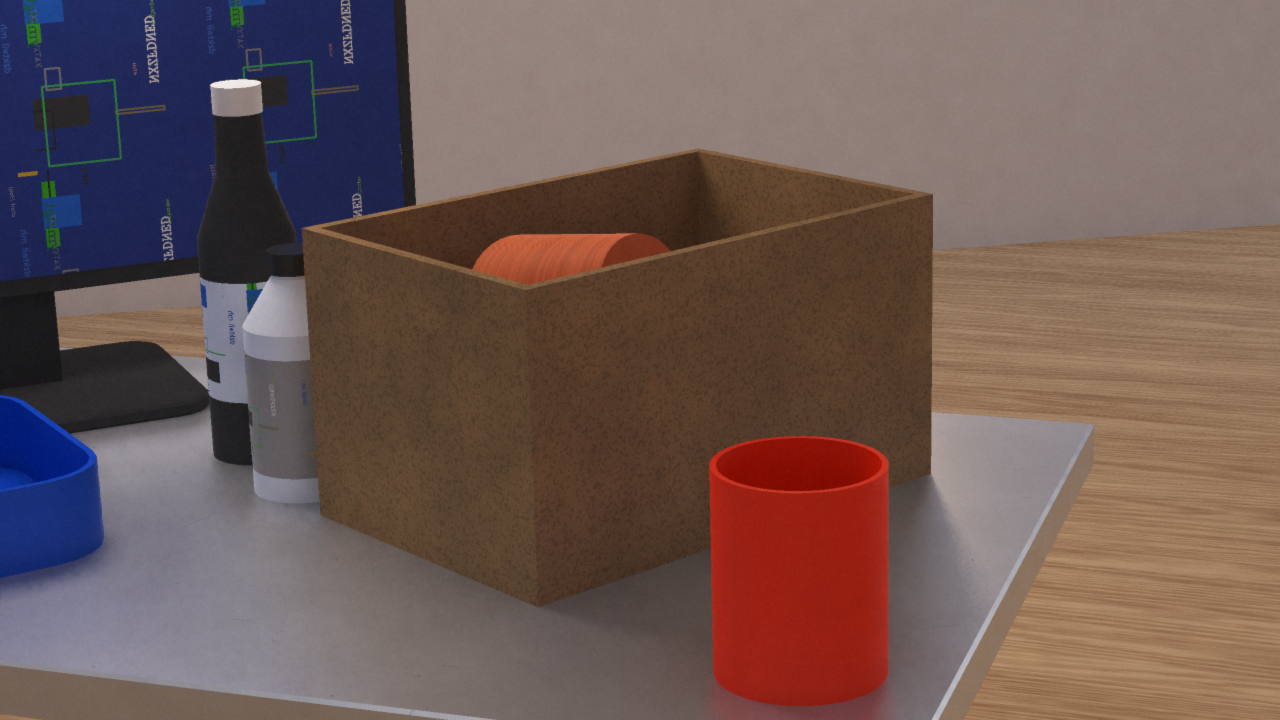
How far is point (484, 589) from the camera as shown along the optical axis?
1.314 m

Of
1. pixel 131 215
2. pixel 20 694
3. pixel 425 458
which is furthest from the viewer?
pixel 131 215

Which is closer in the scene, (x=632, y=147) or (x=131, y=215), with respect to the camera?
(x=131, y=215)

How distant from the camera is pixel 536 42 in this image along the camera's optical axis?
14.213ft

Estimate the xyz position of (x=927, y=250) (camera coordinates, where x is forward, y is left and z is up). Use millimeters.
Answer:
(1434, -166, 63)

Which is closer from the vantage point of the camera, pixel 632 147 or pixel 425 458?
pixel 425 458

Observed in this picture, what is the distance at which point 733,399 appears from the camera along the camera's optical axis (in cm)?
135.3

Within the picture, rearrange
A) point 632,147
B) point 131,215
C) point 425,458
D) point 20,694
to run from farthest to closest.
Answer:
point 632,147 > point 131,215 > point 425,458 > point 20,694

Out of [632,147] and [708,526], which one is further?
[632,147]

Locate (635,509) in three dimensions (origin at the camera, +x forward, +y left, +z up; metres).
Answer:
(1.320, 0.002, -0.079)

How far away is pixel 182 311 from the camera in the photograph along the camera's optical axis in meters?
4.302

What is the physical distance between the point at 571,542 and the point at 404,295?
16.0cm

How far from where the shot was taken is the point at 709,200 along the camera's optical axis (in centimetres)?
156.5

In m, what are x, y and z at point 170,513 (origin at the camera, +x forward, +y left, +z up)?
(1.443, 0.273, -0.089)

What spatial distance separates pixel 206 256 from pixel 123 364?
0.244 meters

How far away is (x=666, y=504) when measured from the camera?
133.4cm

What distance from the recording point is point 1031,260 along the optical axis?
449.5 centimetres

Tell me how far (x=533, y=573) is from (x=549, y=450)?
0.066 meters

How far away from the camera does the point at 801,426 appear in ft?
4.569

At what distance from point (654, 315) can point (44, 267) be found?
0.528 metres

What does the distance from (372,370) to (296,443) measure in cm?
10.7

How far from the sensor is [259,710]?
3.916 feet

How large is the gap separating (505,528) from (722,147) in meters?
3.200
